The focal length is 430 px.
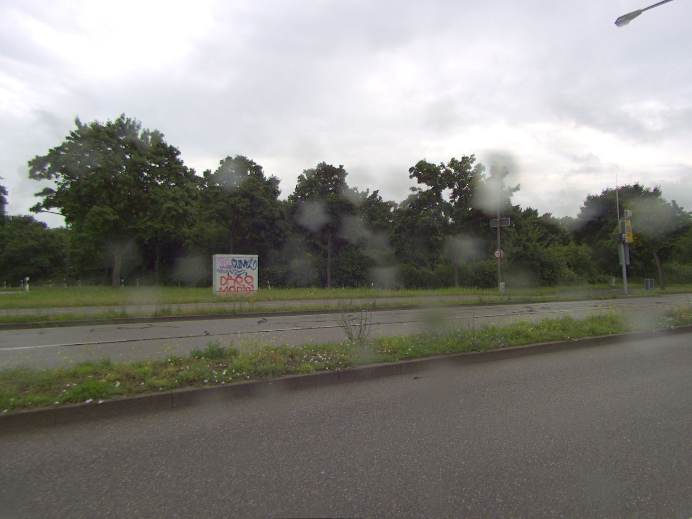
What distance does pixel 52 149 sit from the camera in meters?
32.2

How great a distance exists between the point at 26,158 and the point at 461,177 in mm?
35333

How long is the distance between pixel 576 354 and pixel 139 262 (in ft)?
190

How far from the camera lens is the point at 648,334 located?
31.0 ft

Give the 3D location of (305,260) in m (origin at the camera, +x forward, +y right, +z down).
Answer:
(42.54, -4.09, 0.05)

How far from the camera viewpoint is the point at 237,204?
41597 mm

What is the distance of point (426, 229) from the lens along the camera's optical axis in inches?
1601

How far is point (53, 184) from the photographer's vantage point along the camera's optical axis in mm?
34596

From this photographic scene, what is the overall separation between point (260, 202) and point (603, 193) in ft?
141

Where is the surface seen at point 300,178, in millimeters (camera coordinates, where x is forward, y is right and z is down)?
(40672, -4441, -7428)

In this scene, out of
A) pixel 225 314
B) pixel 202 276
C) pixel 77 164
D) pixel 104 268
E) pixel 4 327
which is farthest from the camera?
pixel 104 268

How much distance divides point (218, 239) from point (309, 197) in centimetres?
1841

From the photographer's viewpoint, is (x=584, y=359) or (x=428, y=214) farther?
(x=428, y=214)

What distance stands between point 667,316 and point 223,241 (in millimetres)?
45657

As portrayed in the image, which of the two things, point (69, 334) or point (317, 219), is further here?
point (317, 219)

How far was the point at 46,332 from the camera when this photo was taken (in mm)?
9159

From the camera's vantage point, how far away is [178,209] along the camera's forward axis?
106ft

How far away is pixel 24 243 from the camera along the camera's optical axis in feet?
241

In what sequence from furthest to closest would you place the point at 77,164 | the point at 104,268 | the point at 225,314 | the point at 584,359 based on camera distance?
the point at 104,268
the point at 77,164
the point at 225,314
the point at 584,359

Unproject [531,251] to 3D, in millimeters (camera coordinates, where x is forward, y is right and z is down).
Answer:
(43656, 18400, -776)

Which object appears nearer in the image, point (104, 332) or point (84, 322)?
point (104, 332)

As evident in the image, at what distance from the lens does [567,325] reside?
8.88m

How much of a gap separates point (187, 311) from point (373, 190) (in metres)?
44.0
